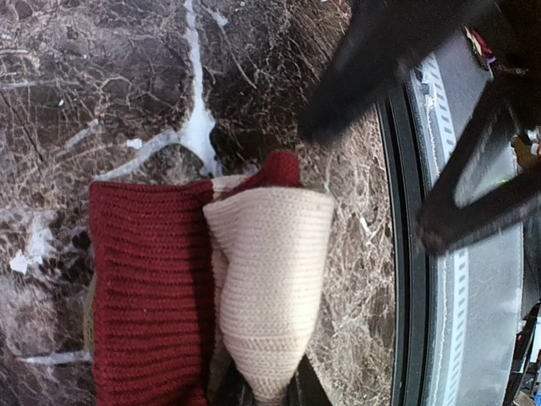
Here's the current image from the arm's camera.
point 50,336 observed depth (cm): 6.7
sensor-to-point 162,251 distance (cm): 7.6
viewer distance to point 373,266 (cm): 14.6
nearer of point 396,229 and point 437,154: point 396,229
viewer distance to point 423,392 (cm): 17.4
